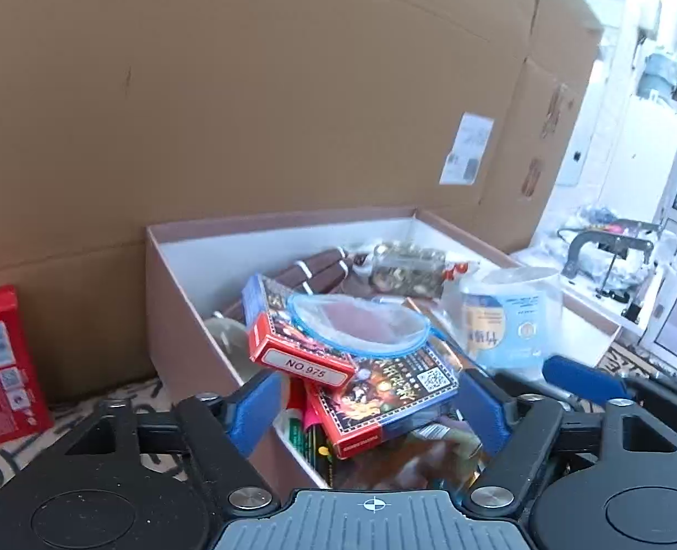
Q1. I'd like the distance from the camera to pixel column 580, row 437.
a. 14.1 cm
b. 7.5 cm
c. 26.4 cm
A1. b

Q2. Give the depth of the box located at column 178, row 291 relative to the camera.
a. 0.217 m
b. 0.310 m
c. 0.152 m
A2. a

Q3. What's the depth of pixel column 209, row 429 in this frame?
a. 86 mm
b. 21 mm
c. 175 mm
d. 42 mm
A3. a

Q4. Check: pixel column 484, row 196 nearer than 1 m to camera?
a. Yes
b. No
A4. a

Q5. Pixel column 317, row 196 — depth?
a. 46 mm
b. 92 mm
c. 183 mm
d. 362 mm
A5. d

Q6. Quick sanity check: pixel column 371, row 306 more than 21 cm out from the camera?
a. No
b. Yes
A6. b

